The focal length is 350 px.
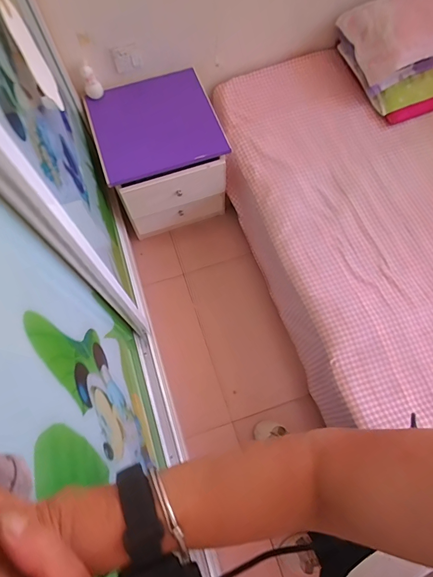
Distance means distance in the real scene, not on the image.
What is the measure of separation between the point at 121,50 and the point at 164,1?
20.3cm

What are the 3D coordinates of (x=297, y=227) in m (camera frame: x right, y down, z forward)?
(0.265, -0.201, 1.140)

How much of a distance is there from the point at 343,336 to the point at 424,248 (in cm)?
41.1

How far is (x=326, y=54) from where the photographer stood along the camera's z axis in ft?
4.334

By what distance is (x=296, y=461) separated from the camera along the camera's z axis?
27.5cm

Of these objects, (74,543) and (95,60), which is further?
(95,60)

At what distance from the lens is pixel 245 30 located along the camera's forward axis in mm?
1178

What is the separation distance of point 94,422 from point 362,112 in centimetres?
134.1

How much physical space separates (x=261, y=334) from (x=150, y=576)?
1.083m

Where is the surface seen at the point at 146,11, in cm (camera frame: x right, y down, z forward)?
(-21.5, -85.8, 108.0)

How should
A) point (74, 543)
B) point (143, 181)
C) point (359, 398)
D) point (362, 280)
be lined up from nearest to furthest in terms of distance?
point (74, 543), point (359, 398), point (362, 280), point (143, 181)

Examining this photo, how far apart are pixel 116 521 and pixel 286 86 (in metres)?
1.484

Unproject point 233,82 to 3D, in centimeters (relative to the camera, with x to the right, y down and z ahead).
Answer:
(6.5, -78.0, 131.9)

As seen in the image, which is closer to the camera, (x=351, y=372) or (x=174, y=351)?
(x=351, y=372)

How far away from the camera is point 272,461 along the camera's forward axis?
27.7 cm

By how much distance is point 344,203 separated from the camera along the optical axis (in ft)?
3.815

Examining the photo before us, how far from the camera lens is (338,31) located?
48.46 inches

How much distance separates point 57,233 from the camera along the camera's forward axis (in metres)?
0.545

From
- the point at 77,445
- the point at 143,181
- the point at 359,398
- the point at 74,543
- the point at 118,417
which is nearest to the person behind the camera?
the point at 74,543

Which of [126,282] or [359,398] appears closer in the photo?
[359,398]

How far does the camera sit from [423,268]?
42.44 inches

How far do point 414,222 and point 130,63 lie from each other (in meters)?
1.091

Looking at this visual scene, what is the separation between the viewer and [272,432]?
1.187 meters
